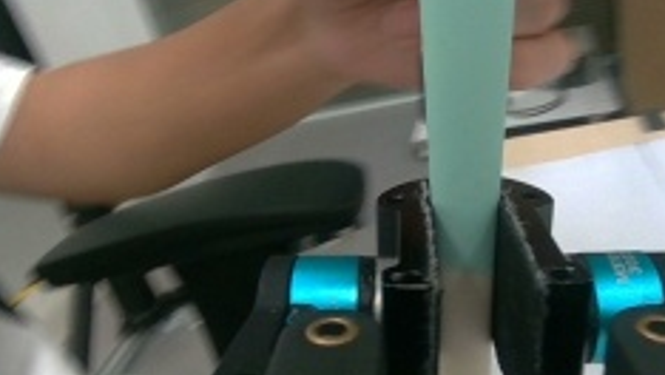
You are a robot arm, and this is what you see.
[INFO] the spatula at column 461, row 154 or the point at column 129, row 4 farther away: the point at column 129, row 4
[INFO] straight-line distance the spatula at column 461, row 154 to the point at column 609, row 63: 2.4 m
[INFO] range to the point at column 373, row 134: 2.5 m
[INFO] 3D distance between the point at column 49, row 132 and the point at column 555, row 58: 0.3 m
